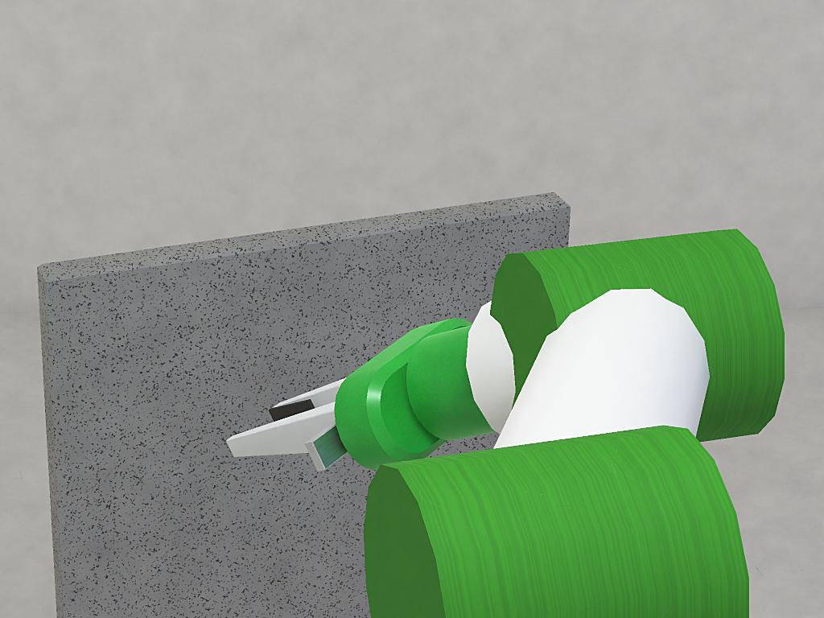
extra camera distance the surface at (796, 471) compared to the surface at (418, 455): 79.0 inches.
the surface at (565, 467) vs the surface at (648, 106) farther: The surface at (648, 106).
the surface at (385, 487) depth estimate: 29.1 inches.
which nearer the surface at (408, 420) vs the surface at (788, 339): The surface at (408, 420).
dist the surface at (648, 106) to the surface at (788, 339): 16.9 inches.
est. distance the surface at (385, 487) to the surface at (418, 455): 12.8 inches.
